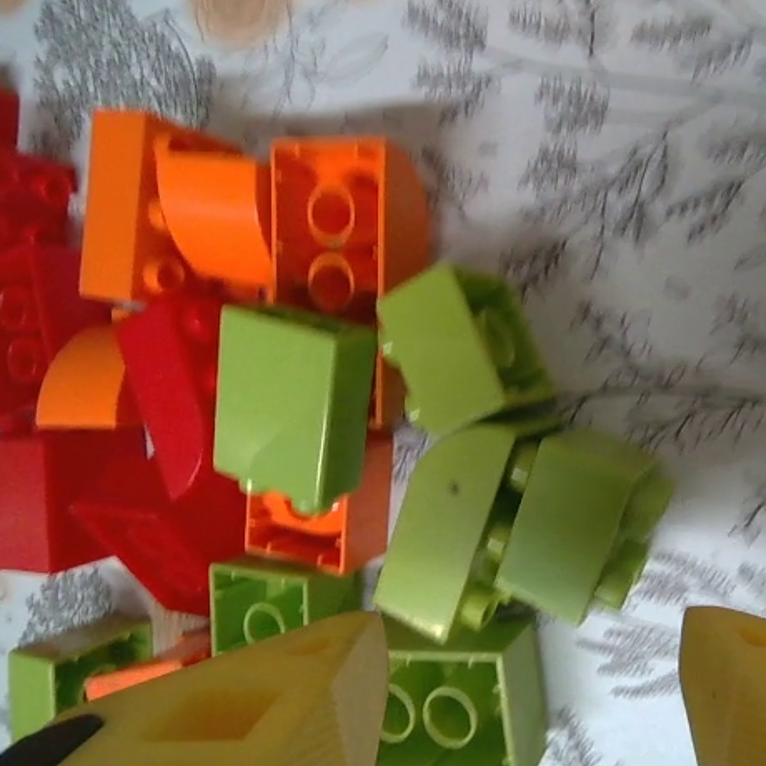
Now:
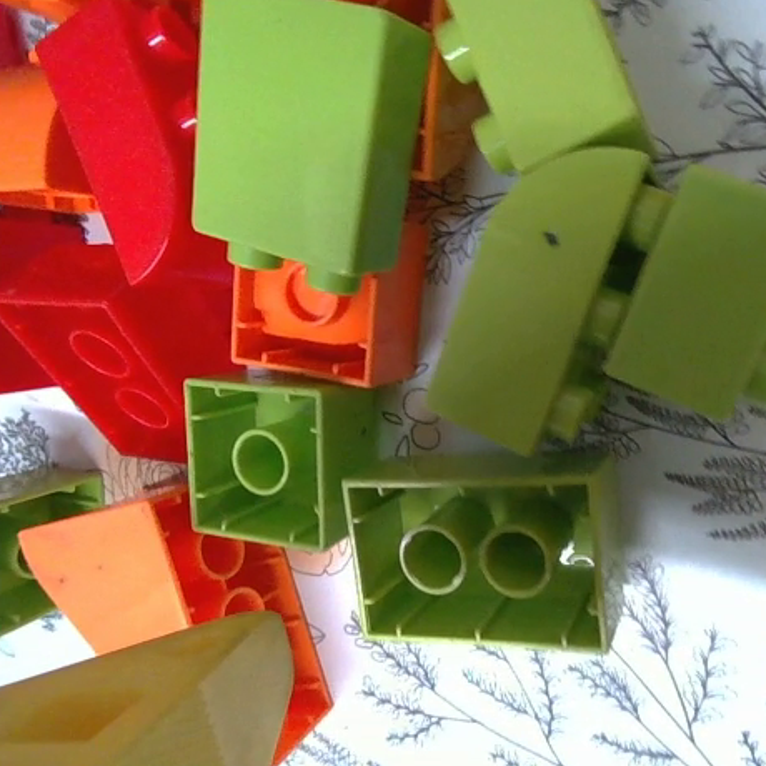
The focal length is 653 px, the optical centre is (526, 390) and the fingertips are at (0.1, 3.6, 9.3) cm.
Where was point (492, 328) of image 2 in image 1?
[416, 549]
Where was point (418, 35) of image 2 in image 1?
[365, 337]
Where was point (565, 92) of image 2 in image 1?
[460, 388]
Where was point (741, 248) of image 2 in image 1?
[579, 505]
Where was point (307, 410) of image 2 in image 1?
[297, 592]
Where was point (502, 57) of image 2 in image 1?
[417, 362]
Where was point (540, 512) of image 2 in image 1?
[466, 678]
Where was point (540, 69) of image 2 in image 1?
[442, 371]
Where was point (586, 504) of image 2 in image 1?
[497, 676]
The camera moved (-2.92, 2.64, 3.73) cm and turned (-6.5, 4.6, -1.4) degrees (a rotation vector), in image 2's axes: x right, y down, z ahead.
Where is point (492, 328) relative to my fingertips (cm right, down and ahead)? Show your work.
Same point in image 1: (416, 549)
Lens distortion: small
With the camera's turn undone = (416, 549) rotated by (6.5, -4.6, 1.4) degrees = (361, 471)
Shift in y = 471 − 328 = 143 px
Pixels from centre = 471 − 390 = 81 px
Depth = (focal length × move down − pixels from centre × move ahead) ÷ shift = (653 × 2.64 − 81 × 3.73) ÷ 143 = (1723.92 − 302.13) ÷ 143 = 1421.79 ÷ 143 = 9.9 cm
Right of the camera = (x − centre x) × depth ÷ focal length = (492 − 526) × 9.9 ÷ 653 = -0.5 cm
Down from the camera = (y − centre y) × depth ÷ focal length = (328 − 390) × 9.9 ÷ 653 = -0.9 cm
Offset = (right, down, depth) − fingertips = (-0.5, -0.9, 9.9) − (0.1, 3.6, 9.3) = (-0.6, -4.5, 0.6) cm
Would the fingertips close on that exact spot? no
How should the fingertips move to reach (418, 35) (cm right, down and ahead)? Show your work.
Same point in image 1: (365, 337)
Lens distortion: small
With the camera's turn undone = (365, 337) rotated by (6.5, -4.6, 1.4) degrees = (307, 254)
Shift in y = 254 − 35 = 219 px
Pixels from centre = 254 − 390 = -136 px
Depth = (focal length × move down − pixels from centre × move ahead) ÷ shift = (653 × 2.64 − (-136) × 3.73) ÷ 219 = (1723.92 − (-507.28)) ÷ 219 = 2231.2 ÷ 219 = 10.2 cm
Right of the camera = (x − centre x) × depth ÷ focal length = (418 − 526) × 10.2 ÷ 653 = -1.7 cm
Down from the camera = (y − centre y) × depth ÷ focal length = (35 − 390) × 10.2 ÷ 653 = -5.5 cm
Offset = (right, down, depth) − fingertips = (-1.7, -5.5, 10.2) − (0.1, 3.6, 9.3) = (-1.8, -9.1, 0.9) cm
Would the fingertips close on that exact spot? no
